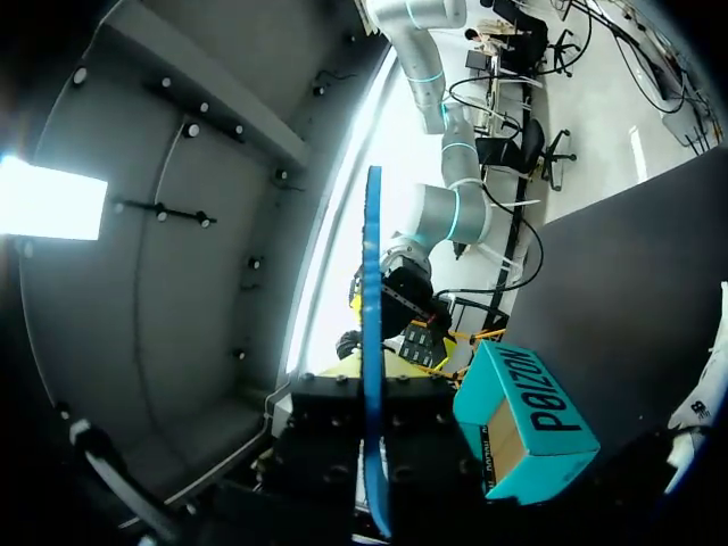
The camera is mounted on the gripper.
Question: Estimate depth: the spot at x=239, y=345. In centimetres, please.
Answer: Approximately 315.5 centimetres.

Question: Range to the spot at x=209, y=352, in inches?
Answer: I'd estimate 100.5 inches.

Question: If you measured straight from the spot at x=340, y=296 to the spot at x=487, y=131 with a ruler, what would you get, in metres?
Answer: Close to 2.953 metres.

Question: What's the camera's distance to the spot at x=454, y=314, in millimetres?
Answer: Looks like 2855 millimetres.

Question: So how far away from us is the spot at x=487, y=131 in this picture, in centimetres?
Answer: That's 236.9 centimetres.

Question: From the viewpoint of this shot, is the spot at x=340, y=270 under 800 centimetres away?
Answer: Yes.

